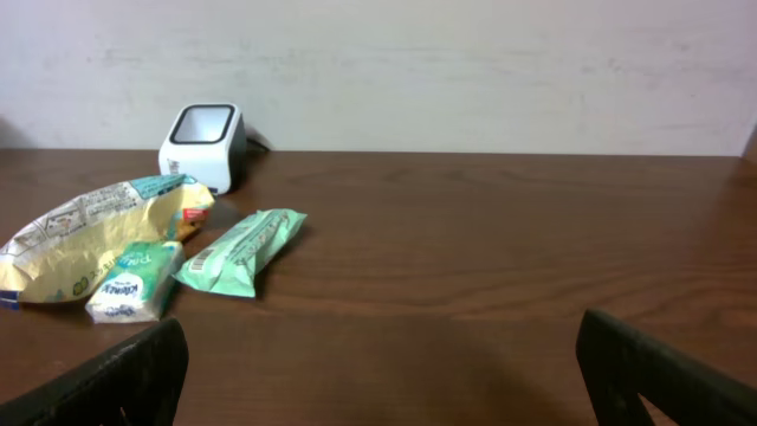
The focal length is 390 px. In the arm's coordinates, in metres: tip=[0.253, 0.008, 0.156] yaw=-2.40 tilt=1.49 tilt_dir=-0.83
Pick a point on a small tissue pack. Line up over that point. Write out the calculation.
Small tissue pack: pixel (128, 284)
Going straight down, the gripper lands: below the image
Error right in the image ≈ -0.200 m
Error up in the image ≈ 0.170 m
Image right, in the arm's axes = (cos(yaw), sin(yaw)) = (cos(-2.40), sin(-2.40)) = (-0.737, -0.675)
Image up, in the arm's axes = (-sin(yaw), cos(yaw)) = (0.675, -0.737)
Move = error right * image right + error up * image up = -0.200 * (-0.737, -0.675) + 0.170 * (0.675, -0.737) = (0.262, 0.010) m
Target = tip + move = (0.253, 0.008) + (0.262, 0.010) = (0.515, 0.018) m
Length of the move = sqrt(0.262^2 + 0.010^2) = 0.262 m
Lined up before the move (within 0.02 m)? 0.262 >= 0.02, so no
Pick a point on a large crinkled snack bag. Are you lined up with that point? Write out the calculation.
Large crinkled snack bag: pixel (82, 231)
Going straight down, the gripper lands: below the image
Error right in the image ≈ -0.253 m
Error up in the image ≈ 0.208 m
Image right, in the arm's axes = (cos(yaw), sin(yaw)) = (cos(-2.40), sin(-2.40)) = (-0.737, -0.675)
Image up, in the arm's axes = (-sin(yaw), cos(yaw)) = (0.675, -0.737)
Move = error right * image right + error up * image up = -0.253 * (-0.737, -0.675) + 0.208 * (0.675, -0.737) = (0.327, 0.017) m
Target = tip + move = (0.253, 0.008) + (0.327, 0.017) = (0.580, 0.025) m
Length of the move = sqrt(0.327^2 + 0.017^2) = 0.327 m
Lined up (within 0.02 m)? 0.327 >= 0.02, so no
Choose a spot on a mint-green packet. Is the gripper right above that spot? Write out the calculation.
Mint-green packet: pixel (243, 251)
Going straight down, the gripper lands: below the image
Error right in the image ≈ -0.120 m
Error up in the image ≈ 0.213 m
Image right, in the arm's axes = (cos(yaw), sin(yaw)) = (cos(-2.40), sin(-2.40)) = (-0.737, -0.675)
Image up, in the arm's axes = (-sin(yaw), cos(yaw)) = (0.675, -0.737)
Move = error right * image right + error up * image up = -0.120 * (-0.737, -0.675) + 0.213 * (0.675, -0.737) = (0.232, -0.076) m
Target = tip + move = (0.253, 0.008) + (0.232, -0.076) = (0.485, -0.068) m
Length of the move = sqrt(0.232^2 + (-0.076)^2) = 0.244 m
Lined up (within 0.02 m)? 0.244 >= 0.02, so no
